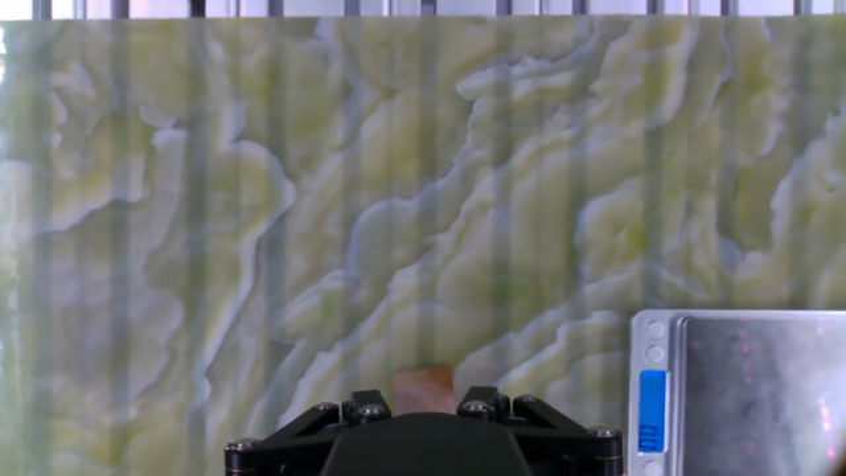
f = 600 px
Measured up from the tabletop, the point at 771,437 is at 15 mm.
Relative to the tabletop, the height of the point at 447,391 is 0 mm.
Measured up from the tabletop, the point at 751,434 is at 15 mm.
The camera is 316 mm above the tabletop.
